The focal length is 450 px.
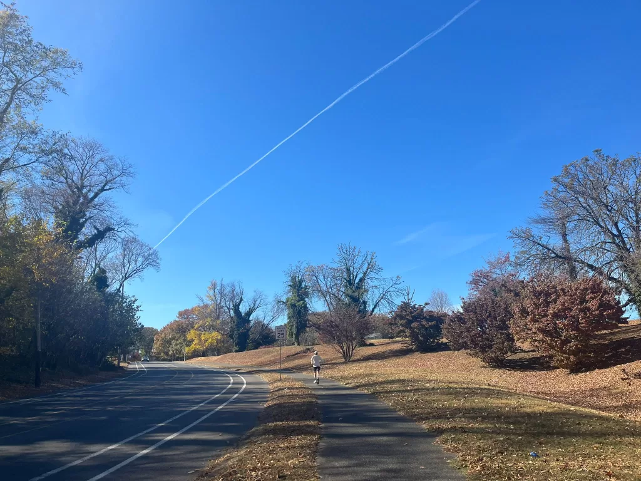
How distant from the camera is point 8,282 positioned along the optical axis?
2073 cm

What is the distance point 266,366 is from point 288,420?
3782 centimetres

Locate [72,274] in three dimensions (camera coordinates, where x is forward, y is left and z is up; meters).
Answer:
(29.06, 15.96, -2.19)

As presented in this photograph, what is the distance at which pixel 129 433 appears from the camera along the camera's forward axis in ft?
33.9

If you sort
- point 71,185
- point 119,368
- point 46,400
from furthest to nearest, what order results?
point 119,368 → point 71,185 → point 46,400

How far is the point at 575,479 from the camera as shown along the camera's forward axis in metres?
5.36

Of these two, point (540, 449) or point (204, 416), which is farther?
point (204, 416)

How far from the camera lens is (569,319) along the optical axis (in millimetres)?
18266

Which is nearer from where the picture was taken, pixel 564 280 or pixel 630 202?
pixel 564 280

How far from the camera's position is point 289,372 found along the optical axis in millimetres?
34062

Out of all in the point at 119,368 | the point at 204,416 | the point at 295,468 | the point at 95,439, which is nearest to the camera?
the point at 295,468

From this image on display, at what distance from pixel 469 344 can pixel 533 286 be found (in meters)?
5.02

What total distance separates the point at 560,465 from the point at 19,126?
21.7 m

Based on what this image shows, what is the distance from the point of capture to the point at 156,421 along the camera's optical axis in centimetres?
1194

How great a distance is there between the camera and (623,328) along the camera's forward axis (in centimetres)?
2492

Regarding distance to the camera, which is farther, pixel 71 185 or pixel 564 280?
pixel 71 185

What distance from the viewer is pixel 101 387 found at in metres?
25.7

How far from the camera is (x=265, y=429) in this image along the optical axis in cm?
983

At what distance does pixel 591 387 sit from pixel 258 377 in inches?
803

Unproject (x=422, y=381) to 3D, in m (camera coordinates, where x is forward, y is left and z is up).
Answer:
(18.16, -4.09, -5.65)

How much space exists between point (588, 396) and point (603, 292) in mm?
5501

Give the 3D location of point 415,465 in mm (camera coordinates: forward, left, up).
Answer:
(6441, -1361, -3208)

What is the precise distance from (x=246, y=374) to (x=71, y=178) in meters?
20.2
